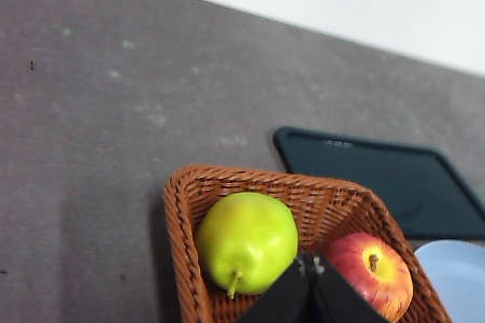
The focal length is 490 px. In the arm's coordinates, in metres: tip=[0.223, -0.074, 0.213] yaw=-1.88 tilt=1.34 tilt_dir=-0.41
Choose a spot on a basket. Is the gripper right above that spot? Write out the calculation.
Basket: at (189, 236)
Going straight down, the gripper lands: below the image
Error right in the image ≈ -0.026 m
Error up in the image ≈ 0.140 m
Image right, in the arm's axes = (cos(yaw), sin(yaw)) = (cos(-1.88), sin(-1.88)) = (-0.304, -0.953)
Image up, in the arm's axes = (-sin(yaw), cos(yaw)) = (0.953, -0.304)
Move = error right × image right + error up × image up = -0.026 × (-0.304, -0.953) + 0.140 × (0.953, -0.304) = (0.141, -0.018) m
Goal = tip + move = (0.223, -0.074) + (0.141, -0.018) = (0.364, -0.092) m
Distance to move = √(0.141² + (-0.018)²) = 0.142 m
Lined up (within 0.02 m)? 0.142 ≥ 0.02, so no
